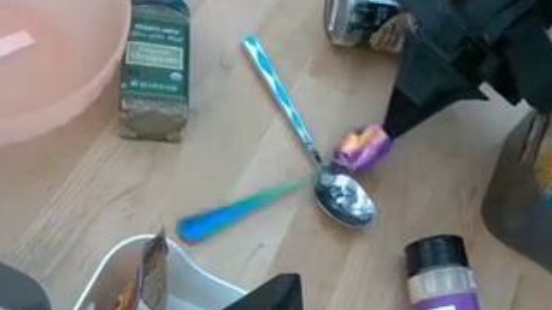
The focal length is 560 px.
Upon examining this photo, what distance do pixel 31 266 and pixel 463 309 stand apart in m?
0.267

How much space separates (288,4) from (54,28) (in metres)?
0.182

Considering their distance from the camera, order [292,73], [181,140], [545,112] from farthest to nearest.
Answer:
[292,73], [181,140], [545,112]

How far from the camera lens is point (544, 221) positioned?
38.5 centimetres

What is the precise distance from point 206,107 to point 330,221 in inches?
4.87

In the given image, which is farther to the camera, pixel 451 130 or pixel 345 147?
pixel 451 130

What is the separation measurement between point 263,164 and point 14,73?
0.171 metres

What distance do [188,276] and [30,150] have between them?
0.135 metres

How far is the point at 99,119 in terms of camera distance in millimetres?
404

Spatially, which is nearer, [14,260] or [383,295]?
[14,260]

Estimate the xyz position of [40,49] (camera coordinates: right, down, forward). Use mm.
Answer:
(-156, -70, 414)

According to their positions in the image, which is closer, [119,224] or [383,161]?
[119,224]

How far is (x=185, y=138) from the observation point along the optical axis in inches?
16.25

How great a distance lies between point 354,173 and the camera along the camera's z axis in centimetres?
43.0

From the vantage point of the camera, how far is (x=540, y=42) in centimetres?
34.9

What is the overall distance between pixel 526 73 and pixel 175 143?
0.806 feet

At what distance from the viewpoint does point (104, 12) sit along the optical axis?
392 millimetres

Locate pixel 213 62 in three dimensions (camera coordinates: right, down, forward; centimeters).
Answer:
(-4.5, -7.0, 44.7)

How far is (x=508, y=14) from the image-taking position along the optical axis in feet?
1.158

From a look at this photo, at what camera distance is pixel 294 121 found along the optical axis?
432 millimetres

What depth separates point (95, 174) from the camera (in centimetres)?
38.6

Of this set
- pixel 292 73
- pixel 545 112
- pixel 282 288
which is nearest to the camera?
pixel 282 288

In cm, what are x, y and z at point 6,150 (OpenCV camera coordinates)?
(-16.5, -0.1, 38.0)
